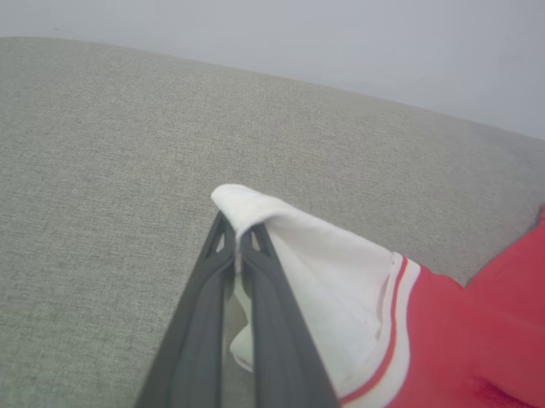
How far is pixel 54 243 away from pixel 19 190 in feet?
0.18

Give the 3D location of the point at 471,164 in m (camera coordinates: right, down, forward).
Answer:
(0.229, -0.046, 0.334)

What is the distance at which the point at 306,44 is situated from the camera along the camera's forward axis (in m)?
0.53

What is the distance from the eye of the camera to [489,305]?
208 millimetres

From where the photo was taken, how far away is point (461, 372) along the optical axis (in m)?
0.18

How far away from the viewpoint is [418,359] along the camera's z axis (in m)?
0.17

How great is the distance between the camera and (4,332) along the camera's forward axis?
5.10 inches

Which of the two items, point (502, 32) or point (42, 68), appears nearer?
point (42, 68)

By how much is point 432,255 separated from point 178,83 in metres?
0.31

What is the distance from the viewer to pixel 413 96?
24.44 inches

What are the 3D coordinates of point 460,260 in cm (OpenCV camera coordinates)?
(14.7, 4.5, 23.0)

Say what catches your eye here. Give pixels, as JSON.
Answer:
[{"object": "white sleeve", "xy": [284, 238]}]

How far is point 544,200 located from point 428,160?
142 millimetres

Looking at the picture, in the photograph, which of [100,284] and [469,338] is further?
[469,338]

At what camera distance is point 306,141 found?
28.1cm

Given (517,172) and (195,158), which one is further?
(517,172)

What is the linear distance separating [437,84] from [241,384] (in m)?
0.68

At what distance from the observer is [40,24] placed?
0.47 metres
